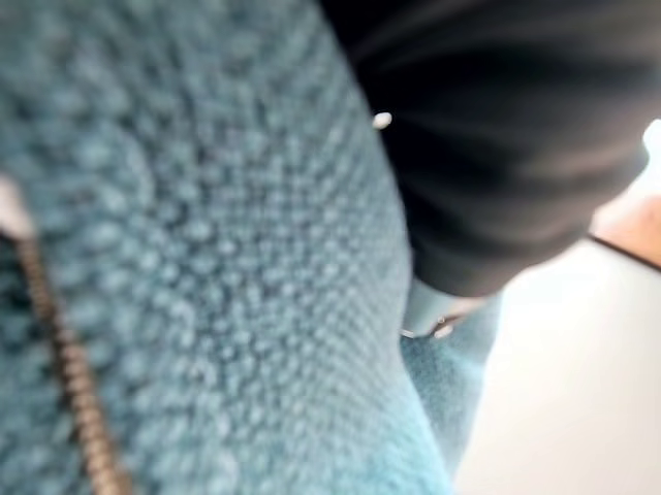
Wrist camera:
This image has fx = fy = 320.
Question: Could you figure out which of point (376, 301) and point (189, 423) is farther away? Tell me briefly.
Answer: That's point (376, 301).

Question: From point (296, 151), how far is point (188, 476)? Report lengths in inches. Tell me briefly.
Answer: It's about 1.7 in.

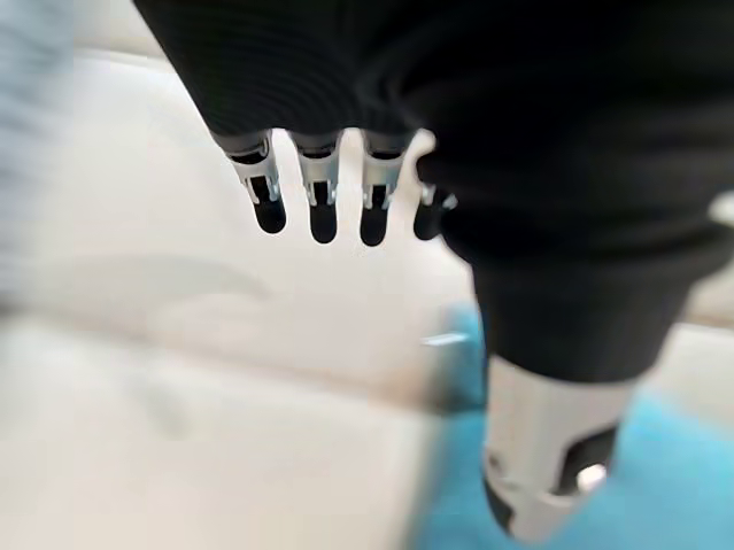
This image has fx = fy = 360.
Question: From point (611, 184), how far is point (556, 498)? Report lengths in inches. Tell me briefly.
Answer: It's about 2.7 in.

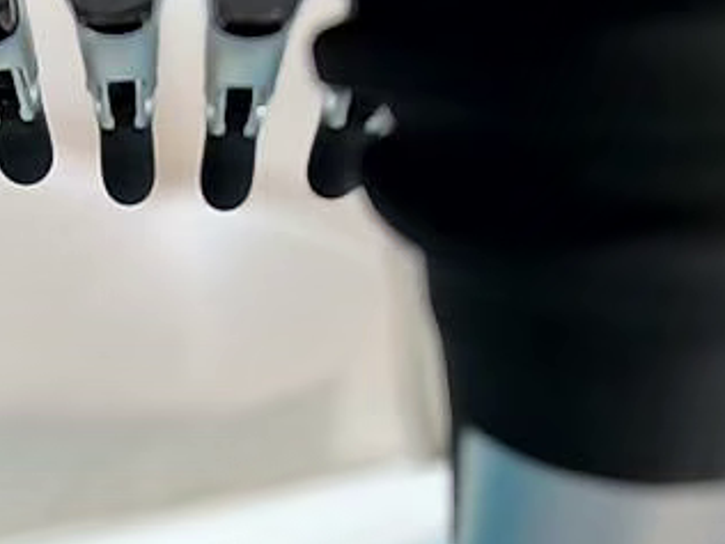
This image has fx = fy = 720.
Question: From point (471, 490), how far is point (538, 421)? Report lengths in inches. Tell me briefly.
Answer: It's about 0.5 in.

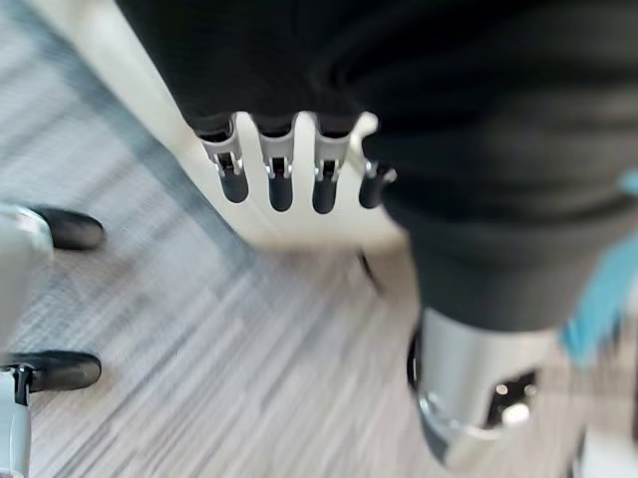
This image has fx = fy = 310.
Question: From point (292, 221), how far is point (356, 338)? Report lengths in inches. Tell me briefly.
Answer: It's about 20.7 in.

